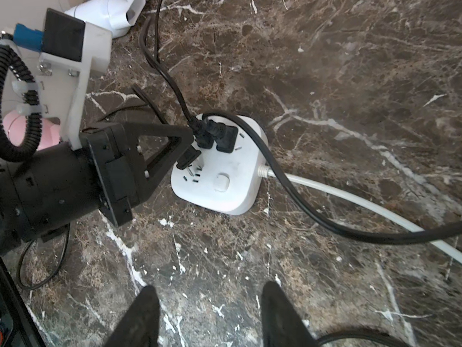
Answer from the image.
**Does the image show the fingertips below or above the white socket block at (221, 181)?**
Below.

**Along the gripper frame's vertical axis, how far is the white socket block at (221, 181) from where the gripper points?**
Down by 0.057 metres.

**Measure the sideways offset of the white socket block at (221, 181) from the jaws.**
Right by 0.011 metres.

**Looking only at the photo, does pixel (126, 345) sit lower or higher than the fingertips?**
Lower.

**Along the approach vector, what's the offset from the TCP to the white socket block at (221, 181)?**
0.162 metres.

